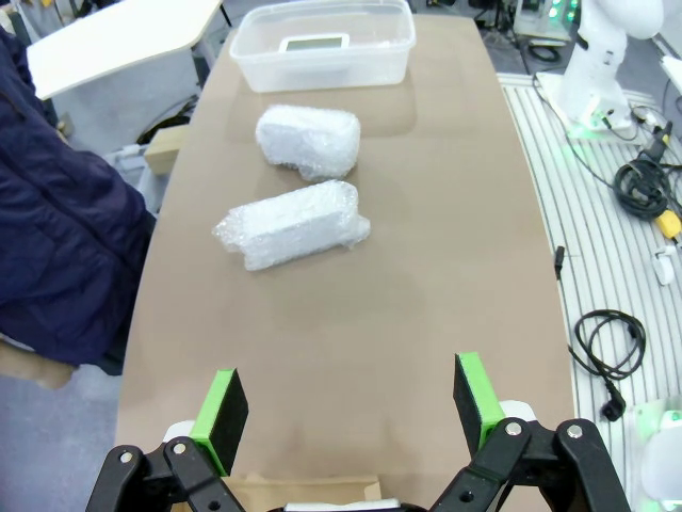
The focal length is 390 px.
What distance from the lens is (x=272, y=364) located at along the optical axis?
18.10 inches

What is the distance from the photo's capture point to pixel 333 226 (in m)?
0.473

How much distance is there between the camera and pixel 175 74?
7.355 feet

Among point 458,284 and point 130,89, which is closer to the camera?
point 458,284

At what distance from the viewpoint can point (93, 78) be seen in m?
0.859

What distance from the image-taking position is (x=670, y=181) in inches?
26.55

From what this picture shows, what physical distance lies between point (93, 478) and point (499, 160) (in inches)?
73.44

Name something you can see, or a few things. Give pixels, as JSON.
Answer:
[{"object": "bare white clock", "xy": [314, 44]}, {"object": "clear plastic bin", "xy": [396, 44]}]

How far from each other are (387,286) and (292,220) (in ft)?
0.480

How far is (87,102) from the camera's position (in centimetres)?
226.9

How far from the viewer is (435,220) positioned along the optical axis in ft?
1.739

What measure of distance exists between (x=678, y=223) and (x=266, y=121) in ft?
2.763

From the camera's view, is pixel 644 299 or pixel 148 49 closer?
pixel 644 299

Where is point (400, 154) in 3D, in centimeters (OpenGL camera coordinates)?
(8.8, 16.9, -58.8)

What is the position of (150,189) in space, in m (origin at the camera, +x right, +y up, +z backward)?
(-0.920, 0.344, -1.666)

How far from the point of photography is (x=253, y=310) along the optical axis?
493mm

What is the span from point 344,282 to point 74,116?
2.853 m

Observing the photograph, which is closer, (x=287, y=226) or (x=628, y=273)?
(x=287, y=226)
